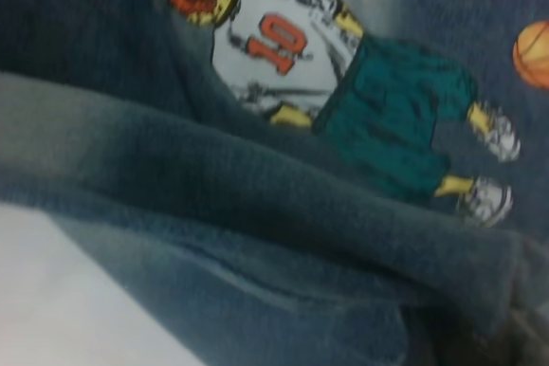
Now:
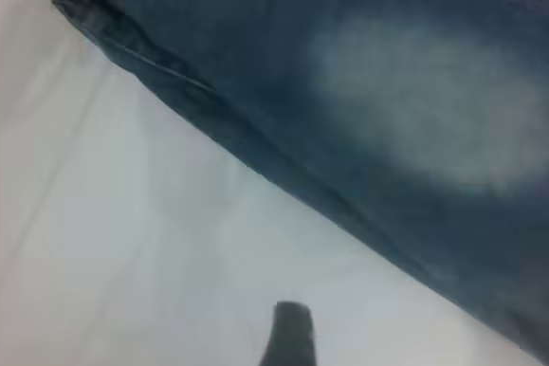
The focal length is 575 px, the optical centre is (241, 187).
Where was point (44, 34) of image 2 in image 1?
out of view
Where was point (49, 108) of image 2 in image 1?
out of view
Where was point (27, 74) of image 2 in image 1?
out of view
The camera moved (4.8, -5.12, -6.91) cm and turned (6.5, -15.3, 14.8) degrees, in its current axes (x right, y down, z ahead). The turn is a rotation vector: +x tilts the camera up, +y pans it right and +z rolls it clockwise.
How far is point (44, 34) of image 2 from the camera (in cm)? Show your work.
Match in image 1: out of view, so can't triangulate
Depth: about 47.1 cm
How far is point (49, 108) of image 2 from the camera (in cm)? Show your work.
Match in image 1: out of view, so can't triangulate
Depth: about 46.2 cm
